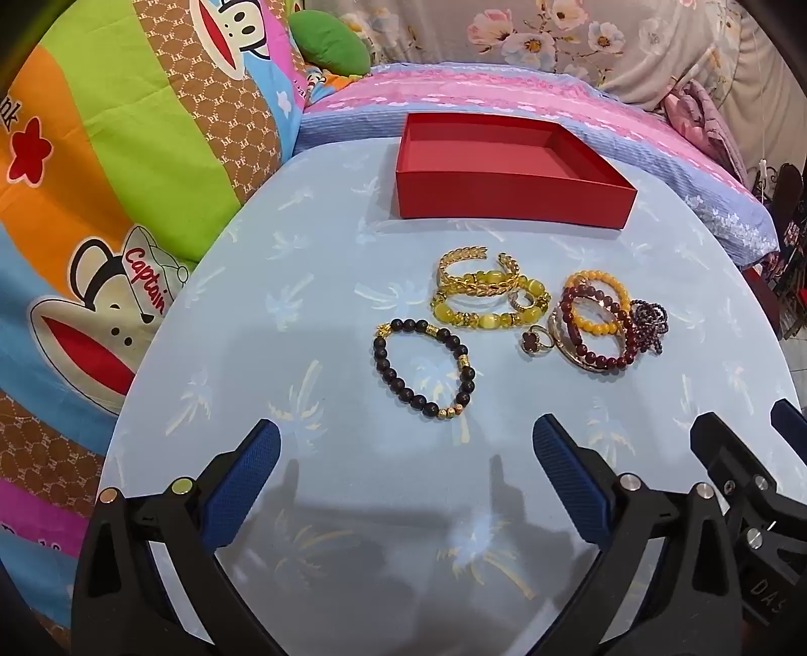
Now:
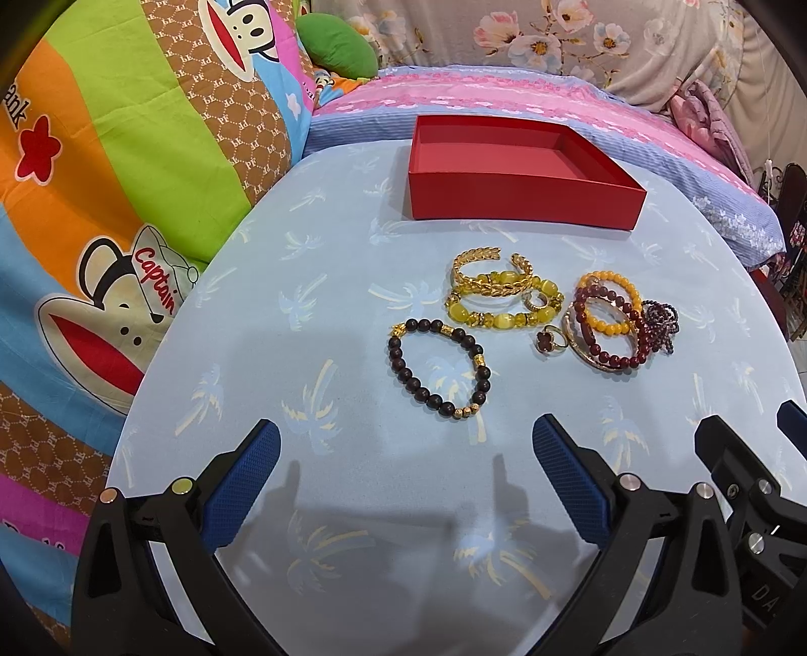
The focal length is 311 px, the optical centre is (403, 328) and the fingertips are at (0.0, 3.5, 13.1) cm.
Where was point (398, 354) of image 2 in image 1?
[382, 354]
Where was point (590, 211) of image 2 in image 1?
[580, 210]
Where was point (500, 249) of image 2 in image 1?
[487, 248]
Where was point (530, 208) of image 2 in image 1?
[519, 207]
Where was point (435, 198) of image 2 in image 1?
[423, 197]
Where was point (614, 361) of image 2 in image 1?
[601, 361]
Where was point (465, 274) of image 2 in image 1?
[451, 273]
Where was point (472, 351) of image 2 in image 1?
[457, 351]
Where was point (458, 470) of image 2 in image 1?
[442, 470]
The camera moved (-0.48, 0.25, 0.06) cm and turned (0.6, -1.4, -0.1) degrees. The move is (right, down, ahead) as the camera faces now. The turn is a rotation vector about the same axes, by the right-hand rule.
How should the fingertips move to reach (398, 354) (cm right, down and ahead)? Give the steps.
Same point in image 1: (382, 354)
Lens distortion: small
Without the rotation = (382, 354) rotated by (-0.6, 1.4, 0.1) degrees = (390, 357)
Disparity in x = 390 - 398 = -8 px, too small to triangulate
Depth by eye ≈ 18.5 cm
Right of the camera = (x - centre x) · depth / focal length = (398 - 403) · 18.5 / 311 = -0.3 cm
Down from the camera = (y - centre y) · depth / focal length = (354 - 328) · 18.5 / 311 = 1.5 cm
Offset = (right, down, depth) - fingertips = (-0.3, 1.5, 18.5) - (0.0, 3.5, 13.1) = (-0.3, -2.0, 5.4) cm
Between the fingers? no
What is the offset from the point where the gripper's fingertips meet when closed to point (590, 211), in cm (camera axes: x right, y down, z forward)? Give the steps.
Same point in image 1: (580, 210)
Lens distortion: too large to triangulate
Depth by eye ≈ 24.7 cm
Right of the camera ≈ 18.2 cm
Down from the camera ≈ -11.3 cm
Offset = (right, down, depth) - fingertips = (18.2, -11.3, 24.7) - (0.0, 3.5, 13.1) = (18.2, -14.8, 11.6) cm
Between the fingers? no
